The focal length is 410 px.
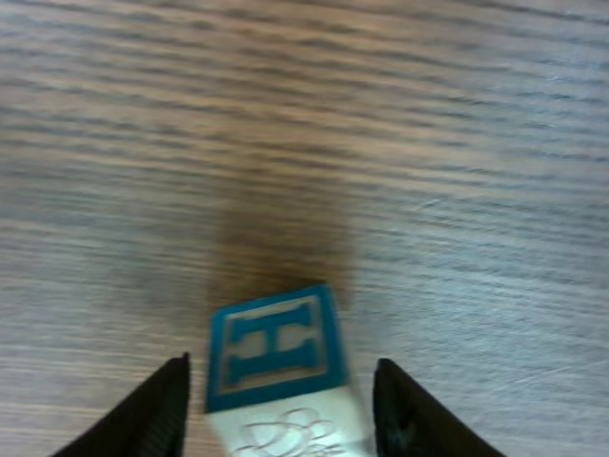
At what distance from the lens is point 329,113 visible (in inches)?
3.17

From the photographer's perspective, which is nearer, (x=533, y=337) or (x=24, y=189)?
(x=24, y=189)

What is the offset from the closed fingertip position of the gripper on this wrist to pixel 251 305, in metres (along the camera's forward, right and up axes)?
(0.006, -0.007, 0.016)

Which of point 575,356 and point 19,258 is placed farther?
point 575,356

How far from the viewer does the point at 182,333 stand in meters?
0.107

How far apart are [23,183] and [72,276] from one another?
25mm

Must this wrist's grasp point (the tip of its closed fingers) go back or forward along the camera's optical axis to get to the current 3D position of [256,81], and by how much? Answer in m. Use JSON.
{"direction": "back", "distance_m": 0.019}

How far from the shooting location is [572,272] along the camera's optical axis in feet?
0.349

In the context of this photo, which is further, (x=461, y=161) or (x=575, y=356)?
(x=575, y=356)

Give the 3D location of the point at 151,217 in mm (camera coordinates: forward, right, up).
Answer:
(89, -34, 2)

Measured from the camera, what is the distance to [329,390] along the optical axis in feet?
0.261

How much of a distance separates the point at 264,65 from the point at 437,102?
0.112 feet

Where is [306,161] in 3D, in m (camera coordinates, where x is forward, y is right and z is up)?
(0.085, 0.000, 0.014)

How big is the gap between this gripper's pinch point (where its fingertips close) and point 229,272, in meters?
0.027

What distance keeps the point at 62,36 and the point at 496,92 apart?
8.1cm

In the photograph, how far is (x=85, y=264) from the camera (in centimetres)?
9.4

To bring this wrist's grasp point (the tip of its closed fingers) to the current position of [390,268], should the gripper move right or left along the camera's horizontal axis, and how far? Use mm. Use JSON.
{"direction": "right", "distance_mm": 26}

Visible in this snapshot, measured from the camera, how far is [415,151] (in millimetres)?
86

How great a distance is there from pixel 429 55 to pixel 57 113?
0.071m

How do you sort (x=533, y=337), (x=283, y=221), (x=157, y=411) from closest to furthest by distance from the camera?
(x=157, y=411) → (x=283, y=221) → (x=533, y=337)

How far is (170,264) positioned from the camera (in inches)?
3.76

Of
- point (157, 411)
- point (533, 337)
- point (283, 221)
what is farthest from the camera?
point (533, 337)

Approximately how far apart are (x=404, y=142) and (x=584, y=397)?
0.109m

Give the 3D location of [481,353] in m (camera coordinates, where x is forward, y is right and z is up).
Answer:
(0.120, 0.050, -0.036)

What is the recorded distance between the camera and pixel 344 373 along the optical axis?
82mm

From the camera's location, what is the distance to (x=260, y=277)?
9.9cm
